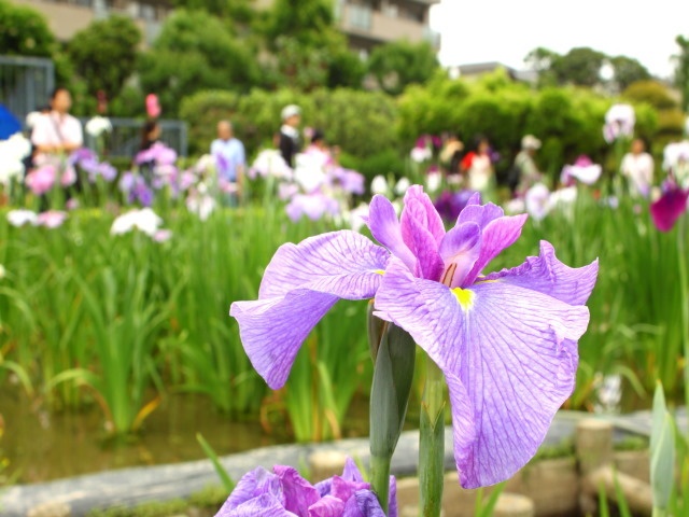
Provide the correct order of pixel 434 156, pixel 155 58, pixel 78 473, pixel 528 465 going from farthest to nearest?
pixel 155 58
pixel 434 156
pixel 78 473
pixel 528 465

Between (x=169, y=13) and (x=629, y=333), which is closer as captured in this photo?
(x=629, y=333)

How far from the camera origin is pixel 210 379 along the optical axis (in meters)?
2.81

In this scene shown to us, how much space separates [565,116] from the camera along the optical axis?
1686 cm

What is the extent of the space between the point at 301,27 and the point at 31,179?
24565mm

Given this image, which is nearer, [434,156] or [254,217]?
[254,217]

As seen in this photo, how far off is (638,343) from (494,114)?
1449cm

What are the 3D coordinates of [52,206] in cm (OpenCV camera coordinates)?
(-161, -29, 396)

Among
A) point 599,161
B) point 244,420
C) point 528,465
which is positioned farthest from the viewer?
point 599,161

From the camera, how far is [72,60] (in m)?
22.5

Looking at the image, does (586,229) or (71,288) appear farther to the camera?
(586,229)

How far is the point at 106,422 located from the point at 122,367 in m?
0.36

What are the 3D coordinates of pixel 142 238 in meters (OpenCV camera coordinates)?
(-1.00, -0.10, 3.54)

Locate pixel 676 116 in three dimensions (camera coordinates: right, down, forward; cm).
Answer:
(1208, -515, 2605)

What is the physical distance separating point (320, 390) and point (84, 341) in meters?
1.03

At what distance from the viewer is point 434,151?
30.7 ft

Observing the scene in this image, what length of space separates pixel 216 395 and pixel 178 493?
107 centimetres

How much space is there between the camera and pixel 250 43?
26844 millimetres

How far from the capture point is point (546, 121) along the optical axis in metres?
16.9

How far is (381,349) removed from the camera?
50 cm

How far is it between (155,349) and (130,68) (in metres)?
21.3

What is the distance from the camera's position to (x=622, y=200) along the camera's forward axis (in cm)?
390

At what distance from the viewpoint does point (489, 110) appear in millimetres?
17078
